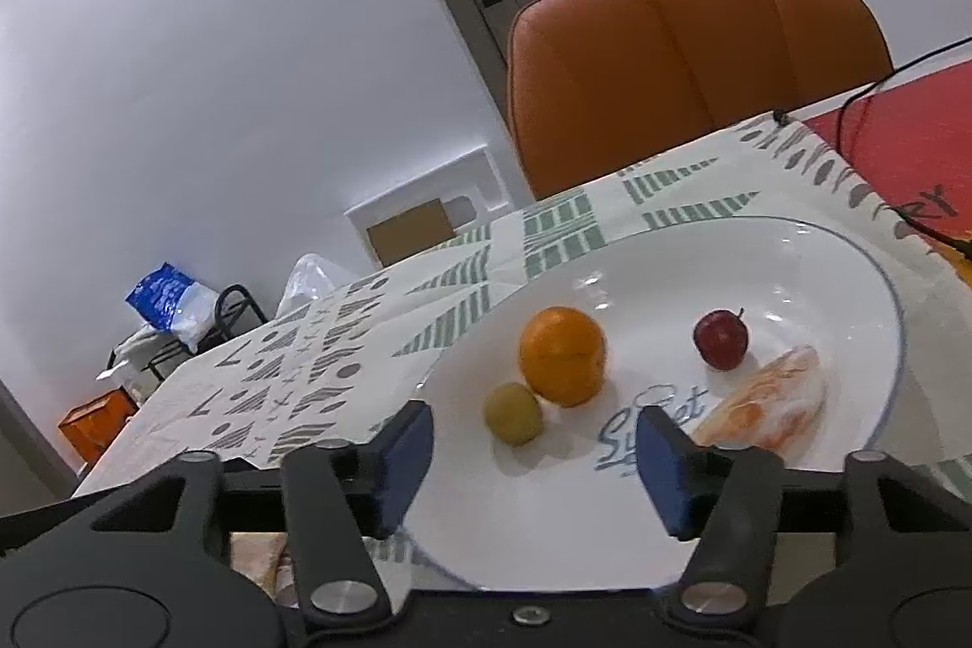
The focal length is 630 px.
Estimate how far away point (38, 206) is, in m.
1.80
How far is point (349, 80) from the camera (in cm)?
165.7
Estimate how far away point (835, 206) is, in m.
0.30
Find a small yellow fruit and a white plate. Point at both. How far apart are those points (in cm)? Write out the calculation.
Small yellow fruit: pixel (515, 418), depth ≈ 26.4 cm
White plate: pixel (557, 513), depth ≈ 22.7 cm
Gap in the image plane ≈ 3.4 cm
Depth gap = 26.4 - 22.7 = 3.7 cm
Total distance = √(gap in the image plane² + depth gap²) = √(3.4² + 3.7²) = 5.0 cm
